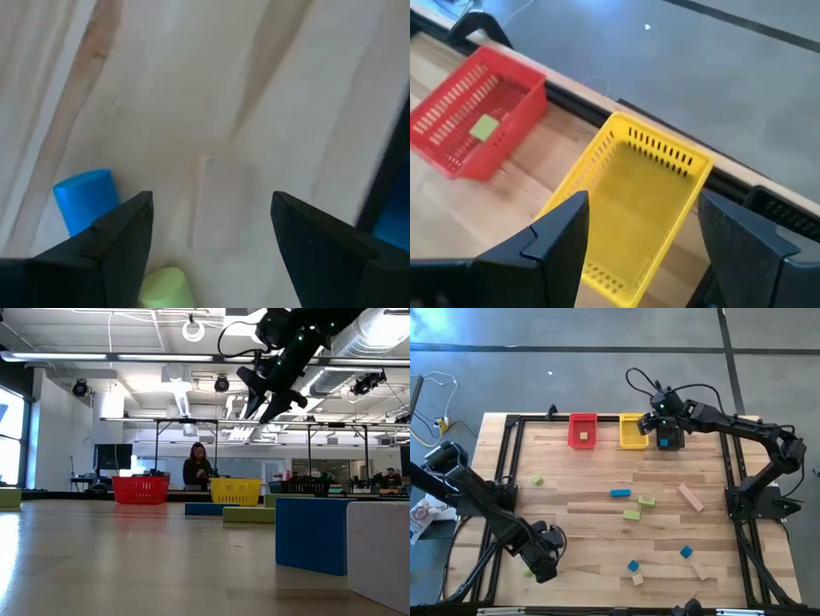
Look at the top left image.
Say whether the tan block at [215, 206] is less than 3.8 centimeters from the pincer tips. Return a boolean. False
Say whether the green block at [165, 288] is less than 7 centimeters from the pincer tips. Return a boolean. False
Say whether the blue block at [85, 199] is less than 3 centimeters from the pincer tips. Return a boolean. False
